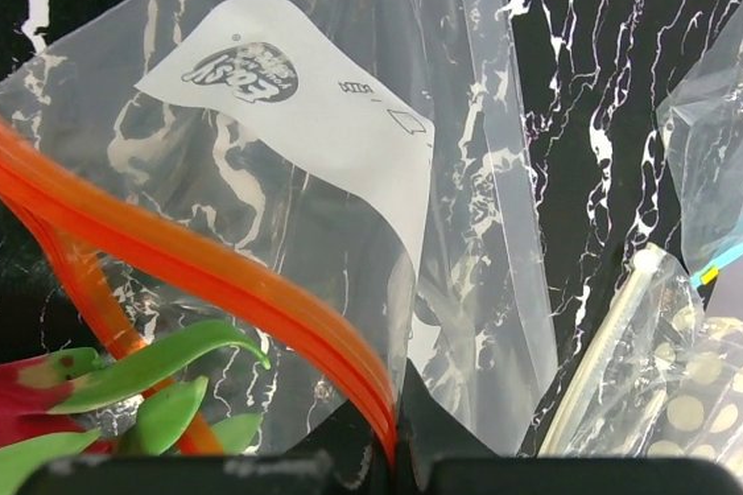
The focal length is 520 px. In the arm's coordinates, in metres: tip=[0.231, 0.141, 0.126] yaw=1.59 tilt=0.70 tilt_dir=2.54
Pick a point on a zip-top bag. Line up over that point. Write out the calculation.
Zip-top bag: pixel (471, 177)
Spot straight below the gripper: (288, 275)
Gap right in the image ~ 0.109 m
Gap up in the image ~ 0.040 m
Image right, in the arm's axes = (cos(yaw), sin(yaw)) = (cos(1.59), sin(1.59)) = (-0.019, 1.000)
Image up, in the arm's axes = (-sin(yaw), cos(yaw)) = (-1.000, -0.019)
Move = gap right * image right + gap up * image up = 0.109 * (-0.019, 1.000) + 0.040 * (-1.000, -0.019) = (-0.042, 0.108) m
Target = tip + move = (0.231, 0.141) + (-0.042, 0.108) = (0.189, 0.249) m
Distance to move = sqrt((-0.042)**2 + 0.108**2) = 0.116 m
Already lined up (within 0.02 m)? 0.116 >= 0.02, so no
